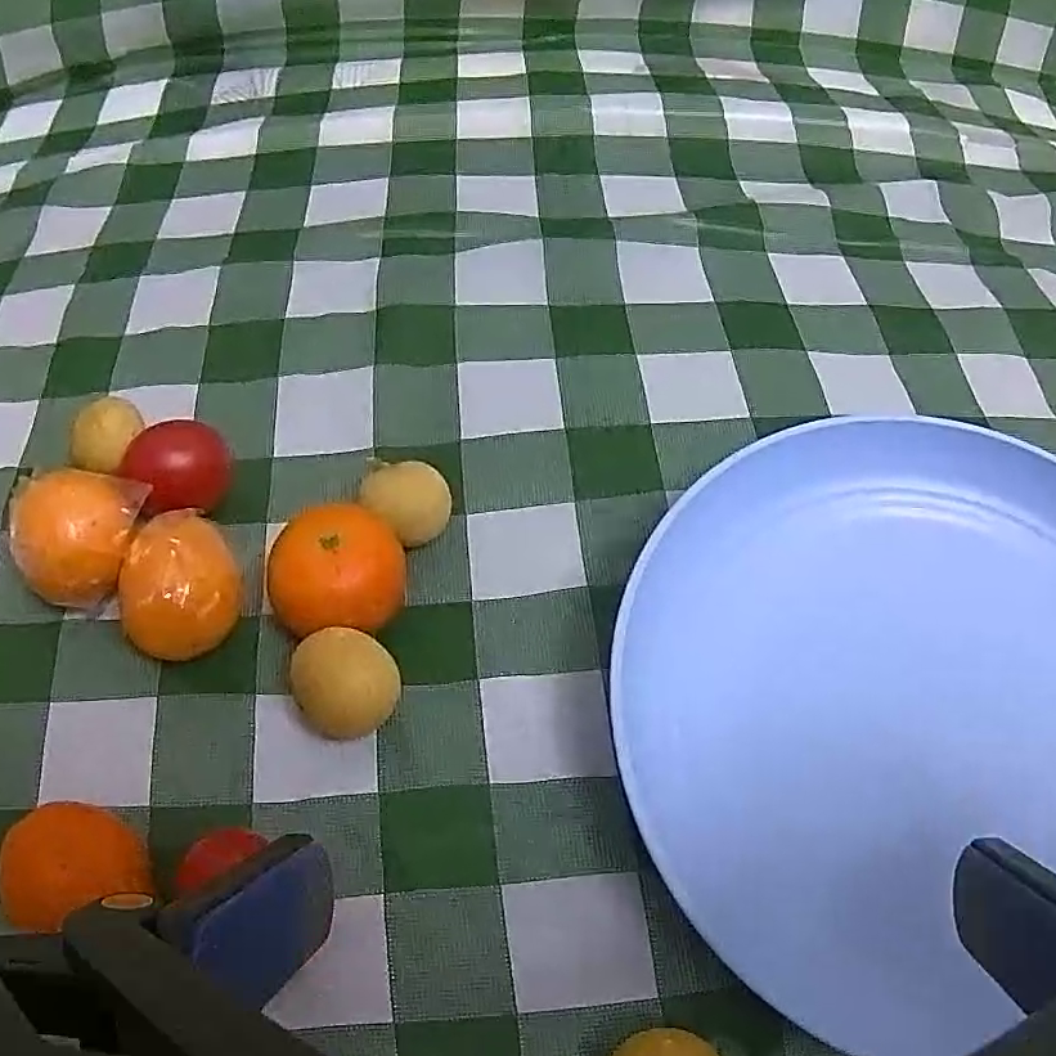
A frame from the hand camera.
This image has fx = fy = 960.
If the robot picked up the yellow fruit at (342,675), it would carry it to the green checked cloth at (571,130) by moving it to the right in the frame.
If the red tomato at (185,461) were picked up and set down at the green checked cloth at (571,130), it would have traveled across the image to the right.
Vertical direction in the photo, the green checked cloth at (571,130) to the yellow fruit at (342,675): down.
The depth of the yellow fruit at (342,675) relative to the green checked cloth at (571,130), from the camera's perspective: closer.
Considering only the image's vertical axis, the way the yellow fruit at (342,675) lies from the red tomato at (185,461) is down.
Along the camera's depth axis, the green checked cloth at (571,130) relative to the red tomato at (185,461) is farther.
